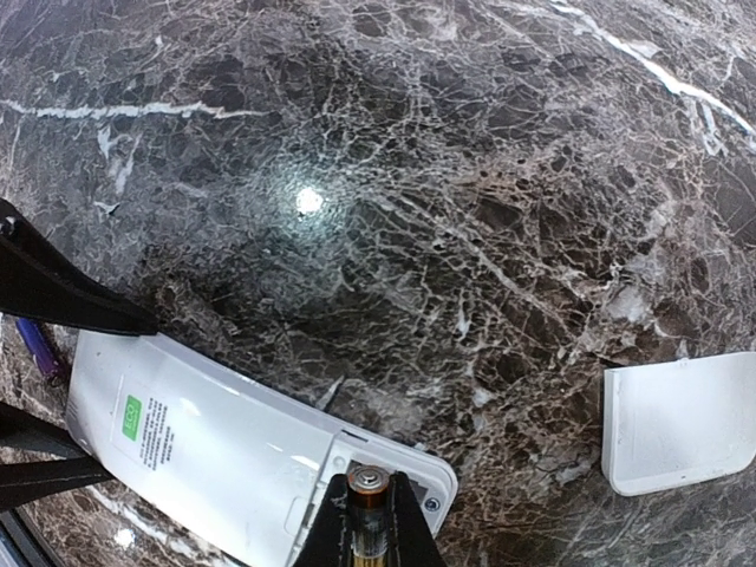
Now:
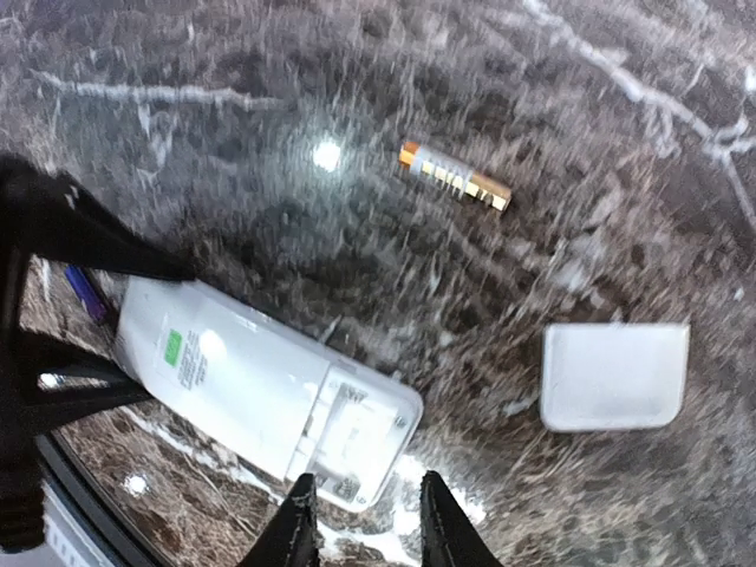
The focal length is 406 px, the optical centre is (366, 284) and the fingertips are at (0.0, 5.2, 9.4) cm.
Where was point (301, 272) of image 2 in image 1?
[290, 322]
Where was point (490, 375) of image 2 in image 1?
[539, 437]
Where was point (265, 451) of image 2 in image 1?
[252, 547]
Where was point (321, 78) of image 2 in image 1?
[308, 85]
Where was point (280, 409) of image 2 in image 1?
[268, 494]
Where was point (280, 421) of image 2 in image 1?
[269, 509]
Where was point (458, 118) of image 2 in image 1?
[478, 123]
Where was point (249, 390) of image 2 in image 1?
[228, 473]
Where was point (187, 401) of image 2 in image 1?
[152, 483]
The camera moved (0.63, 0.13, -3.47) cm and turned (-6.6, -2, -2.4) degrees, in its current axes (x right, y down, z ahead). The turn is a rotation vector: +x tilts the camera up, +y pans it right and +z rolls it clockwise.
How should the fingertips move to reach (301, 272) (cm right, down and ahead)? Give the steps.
In image 1: (290, 322)
Lens distortion: small
Without the rotation = (290, 322) rotated by (6.6, 2, 2.4) degrees = (304, 272)
Disparity in x = 304 - 301 = 3 px, too small to triangulate
Depth by eye ~ 16.0 cm
Right of the camera = (x - centre x) * depth / focal length = (301 - 366) * 16.0 / 406 = -2.6 cm
Down from the camera = (y - centre y) * depth / focal length = (272 - 284) * 16.0 / 406 = -0.5 cm
From the fingertips = (right, down, depth) - fingertips = (-2.6, -0.5, 16.0) - (0.0, 5.2, 9.4) = (-2.6, -5.7, 6.6) cm
Would closing now pinch that exact spot? no
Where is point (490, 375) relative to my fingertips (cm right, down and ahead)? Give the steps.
In image 1: (539, 437)
Lens distortion: too large to triangulate
Depth by eye ~ 14.1 cm
Right of the camera ~ 4.5 cm
Down from the camera ~ 3.3 cm
From the fingertips = (right, down, depth) - fingertips = (4.5, 3.3, 14.1) - (0.0, 5.2, 9.4) = (4.5, -1.9, 4.7) cm
Would closing now pinch that exact spot? no
